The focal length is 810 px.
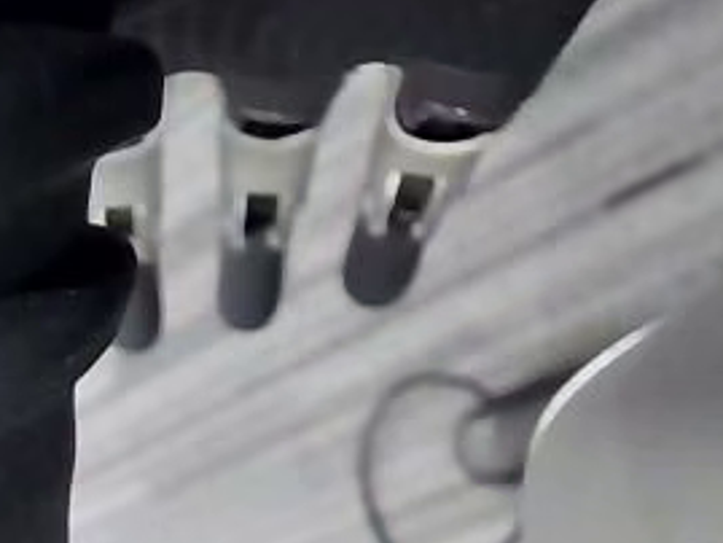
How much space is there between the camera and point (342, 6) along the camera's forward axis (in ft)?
0.302

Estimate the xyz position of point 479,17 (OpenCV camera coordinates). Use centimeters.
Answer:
(1.2, -2.7, 9.9)

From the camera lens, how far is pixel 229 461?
2.064 ft

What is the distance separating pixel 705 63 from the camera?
0.601 metres

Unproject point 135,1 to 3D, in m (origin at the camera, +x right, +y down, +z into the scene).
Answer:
(-0.018, -0.021, 0.066)

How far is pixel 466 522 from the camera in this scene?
581mm

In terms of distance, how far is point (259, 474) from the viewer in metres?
0.621

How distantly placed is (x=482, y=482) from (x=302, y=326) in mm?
176

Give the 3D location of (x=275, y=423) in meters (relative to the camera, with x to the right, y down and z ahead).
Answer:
(-0.065, 0.117, 0.626)

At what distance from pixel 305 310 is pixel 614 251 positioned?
213 millimetres

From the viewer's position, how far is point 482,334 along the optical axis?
60.2cm

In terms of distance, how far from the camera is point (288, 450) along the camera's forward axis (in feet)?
2.033

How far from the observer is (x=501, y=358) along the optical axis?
596 mm

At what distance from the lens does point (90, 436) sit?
2.167 ft

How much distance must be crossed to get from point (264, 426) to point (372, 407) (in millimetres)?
86

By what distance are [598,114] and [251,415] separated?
31.6 centimetres

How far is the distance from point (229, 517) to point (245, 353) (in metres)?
0.133
